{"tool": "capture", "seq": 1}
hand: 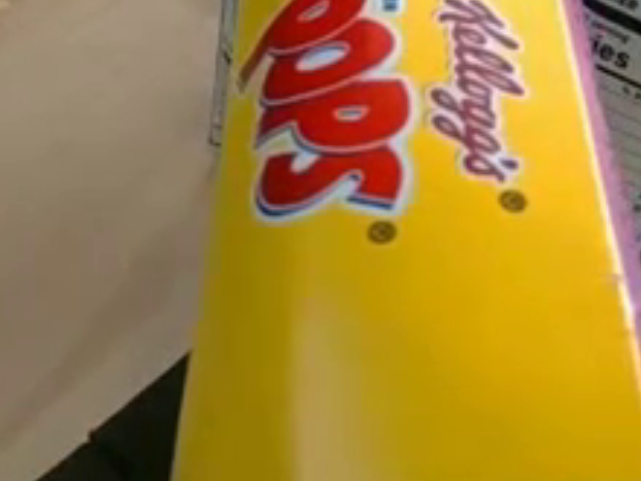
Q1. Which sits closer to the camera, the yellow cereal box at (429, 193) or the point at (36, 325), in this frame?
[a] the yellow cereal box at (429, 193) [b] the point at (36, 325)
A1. a

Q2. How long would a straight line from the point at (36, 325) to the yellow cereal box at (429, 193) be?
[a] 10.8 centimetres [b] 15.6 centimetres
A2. b

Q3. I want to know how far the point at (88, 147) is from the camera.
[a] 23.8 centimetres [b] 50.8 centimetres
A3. a

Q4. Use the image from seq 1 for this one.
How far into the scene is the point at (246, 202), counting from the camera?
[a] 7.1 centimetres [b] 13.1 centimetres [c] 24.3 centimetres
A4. a

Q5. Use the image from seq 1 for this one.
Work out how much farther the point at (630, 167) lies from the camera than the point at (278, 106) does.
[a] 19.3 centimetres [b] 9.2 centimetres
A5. b

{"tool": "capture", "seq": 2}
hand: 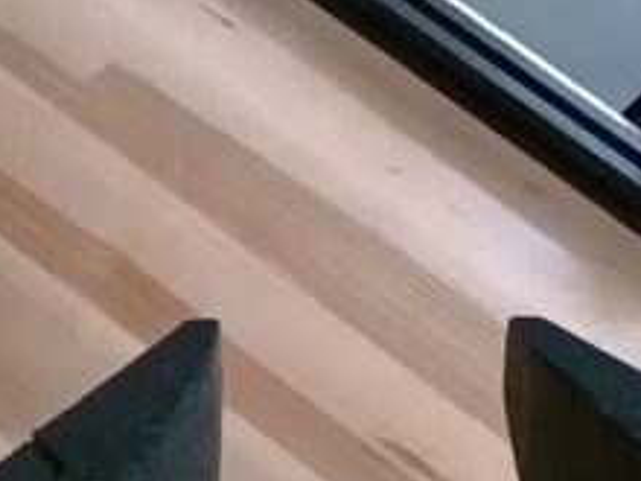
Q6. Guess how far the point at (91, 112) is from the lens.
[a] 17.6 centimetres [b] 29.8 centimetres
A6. b

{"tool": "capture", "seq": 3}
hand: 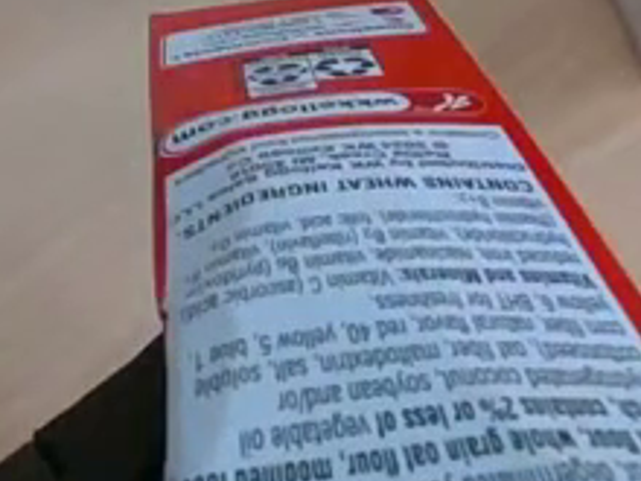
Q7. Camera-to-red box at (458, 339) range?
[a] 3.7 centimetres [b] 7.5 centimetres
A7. b

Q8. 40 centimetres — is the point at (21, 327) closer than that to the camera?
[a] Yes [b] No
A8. a

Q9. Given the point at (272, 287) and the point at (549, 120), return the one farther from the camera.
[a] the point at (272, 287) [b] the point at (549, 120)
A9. b

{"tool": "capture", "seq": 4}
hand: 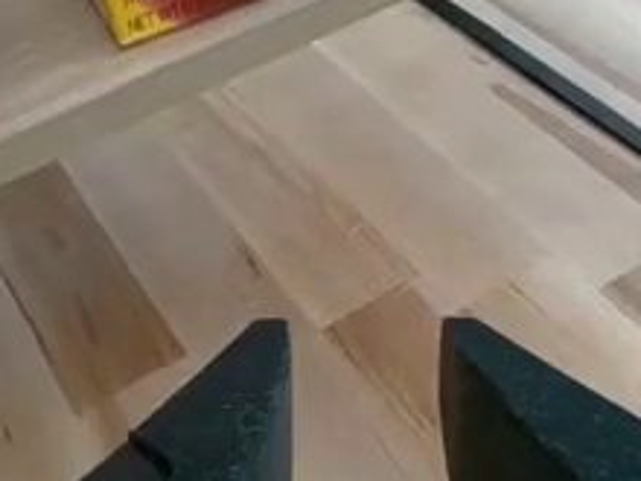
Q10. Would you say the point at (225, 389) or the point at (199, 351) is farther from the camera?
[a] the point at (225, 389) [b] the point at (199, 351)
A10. b

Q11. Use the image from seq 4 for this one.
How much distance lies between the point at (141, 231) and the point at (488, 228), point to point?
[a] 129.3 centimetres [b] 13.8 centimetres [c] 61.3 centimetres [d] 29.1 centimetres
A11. b

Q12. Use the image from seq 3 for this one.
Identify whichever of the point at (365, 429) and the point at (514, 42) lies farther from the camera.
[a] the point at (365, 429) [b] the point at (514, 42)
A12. b

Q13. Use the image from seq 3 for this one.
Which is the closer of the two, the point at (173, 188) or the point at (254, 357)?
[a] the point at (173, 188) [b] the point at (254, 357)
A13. b

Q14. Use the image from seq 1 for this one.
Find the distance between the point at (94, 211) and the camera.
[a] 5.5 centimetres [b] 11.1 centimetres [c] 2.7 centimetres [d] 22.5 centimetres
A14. d

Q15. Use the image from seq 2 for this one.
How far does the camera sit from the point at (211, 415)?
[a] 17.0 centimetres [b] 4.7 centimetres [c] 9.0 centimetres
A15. c

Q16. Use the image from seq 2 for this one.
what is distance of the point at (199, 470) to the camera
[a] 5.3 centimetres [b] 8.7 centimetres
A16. b

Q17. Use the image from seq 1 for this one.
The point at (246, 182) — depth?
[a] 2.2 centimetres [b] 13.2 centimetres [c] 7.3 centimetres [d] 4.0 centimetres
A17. c

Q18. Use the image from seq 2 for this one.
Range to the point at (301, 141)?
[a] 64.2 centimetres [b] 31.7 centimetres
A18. b

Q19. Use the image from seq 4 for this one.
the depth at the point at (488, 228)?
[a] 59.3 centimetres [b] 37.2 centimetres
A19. b

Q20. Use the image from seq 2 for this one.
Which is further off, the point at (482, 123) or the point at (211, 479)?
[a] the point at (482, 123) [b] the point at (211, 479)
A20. a

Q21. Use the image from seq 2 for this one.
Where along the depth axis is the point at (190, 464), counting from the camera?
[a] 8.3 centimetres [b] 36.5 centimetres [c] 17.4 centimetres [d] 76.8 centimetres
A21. a

